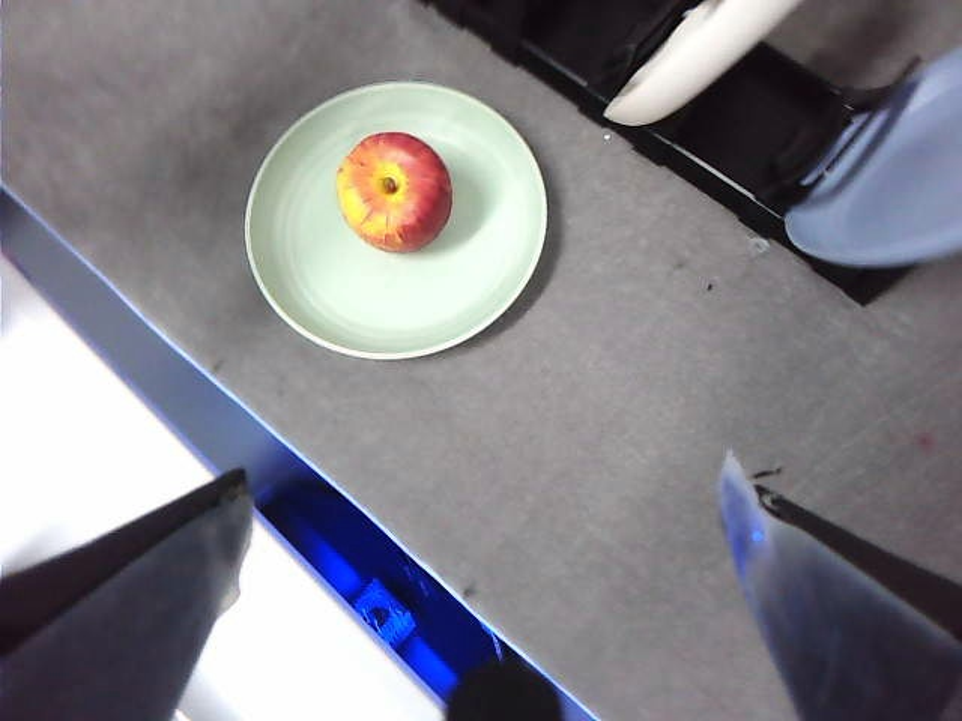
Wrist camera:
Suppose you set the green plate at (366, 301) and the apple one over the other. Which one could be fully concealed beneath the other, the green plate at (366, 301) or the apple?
the apple
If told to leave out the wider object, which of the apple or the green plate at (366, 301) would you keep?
the apple
